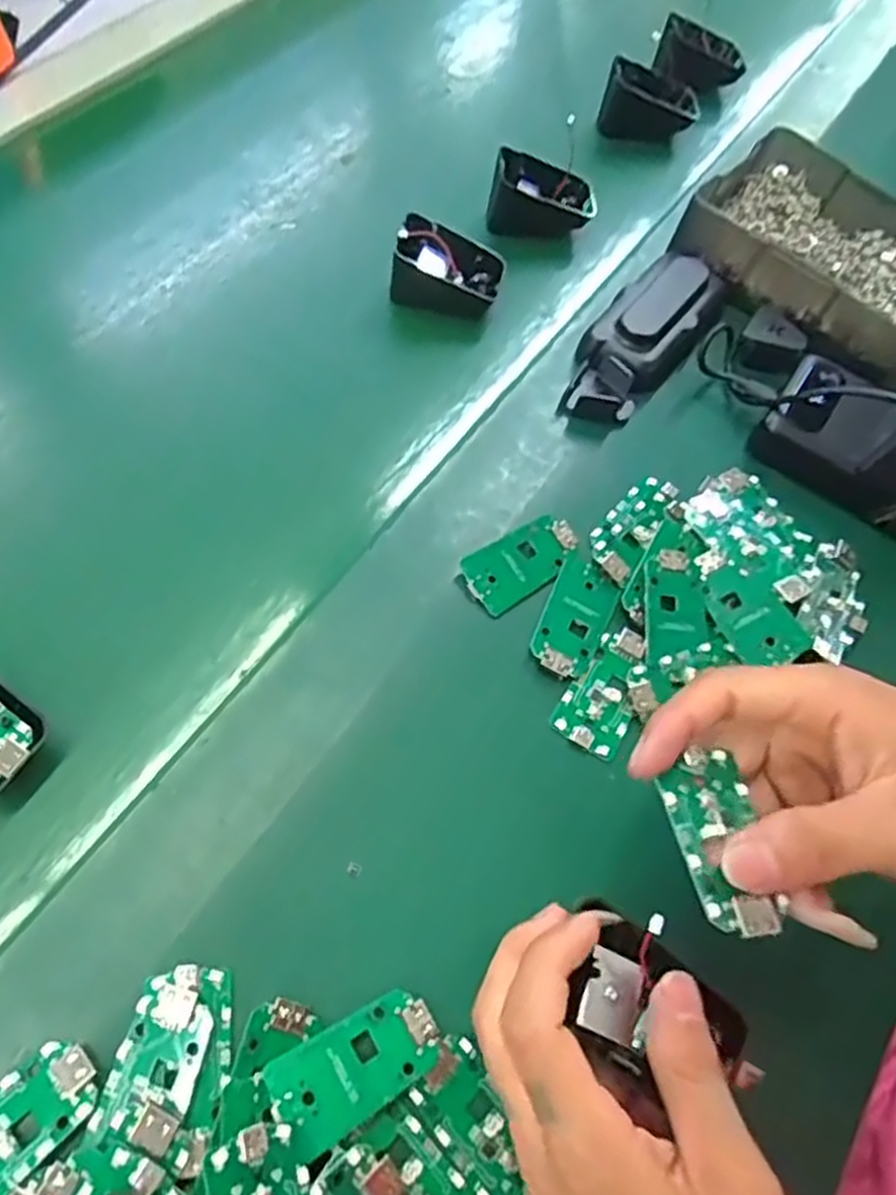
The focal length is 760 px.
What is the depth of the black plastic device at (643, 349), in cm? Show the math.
Opposite edges: (703, 261), (567, 417)
Actual size ≈ 12.2 cm
Size in the image = √((703 - 567)² + (417 - 261)²) = 207 px
Distance = focal length · actual size / size in the image = 760 · 12.2 / 207 = 44.8 cm
